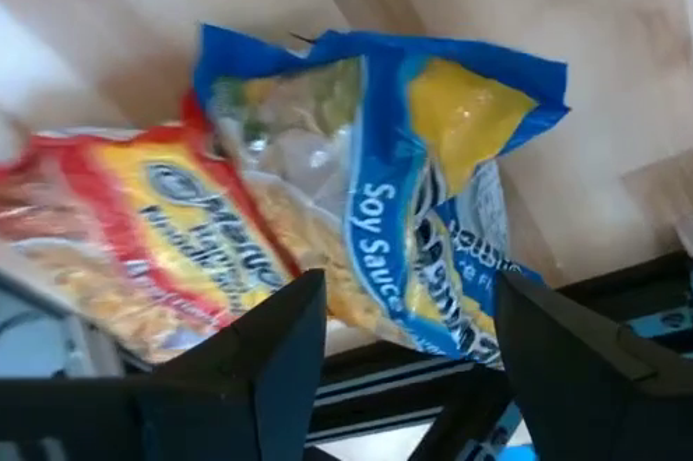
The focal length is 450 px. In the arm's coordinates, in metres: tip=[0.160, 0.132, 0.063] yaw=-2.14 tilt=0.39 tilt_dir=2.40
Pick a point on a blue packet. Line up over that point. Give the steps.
Blue packet: at (393, 183)
Where the gripper would land: (415, 239)
Gap right in the picture ≈ -0.007 m
Gap up in the picture ≈ 0.015 m
Picture right, in the arm's axes = (cos(yaw), sin(yaw)) = (cos(-2.14), sin(-2.14)) = (-0.539, -0.842)
Picture up, in the arm's axes = (-sin(yaw), cos(yaw)) = (0.842, -0.539)
Move = gap right × picture right + gap up × picture up = -0.007 × (-0.539, -0.842) + 0.015 × (0.842, -0.539) = (0.016, -0.002) m
Target = tip + move = (0.160, 0.132) + (0.016, -0.002) = (0.176, 0.130) m
Length of the move = √(0.016² + (-0.002)²) = 0.016 m
Lined up to begin with (within 0.02 m)? 0.016 < 0.02, so yes
